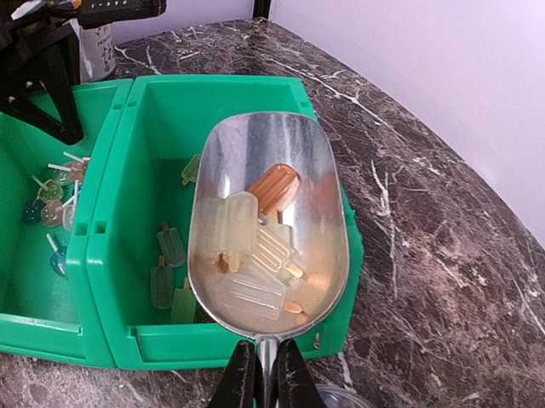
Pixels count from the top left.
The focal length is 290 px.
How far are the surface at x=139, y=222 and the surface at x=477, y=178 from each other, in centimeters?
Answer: 44.3 cm.
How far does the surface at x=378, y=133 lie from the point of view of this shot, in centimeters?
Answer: 37.0 cm.
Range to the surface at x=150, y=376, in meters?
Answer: 0.172 m.
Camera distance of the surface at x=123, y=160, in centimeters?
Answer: 13.6 cm.
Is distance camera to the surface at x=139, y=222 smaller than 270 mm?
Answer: Yes.
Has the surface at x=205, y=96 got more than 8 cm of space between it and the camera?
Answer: Yes.
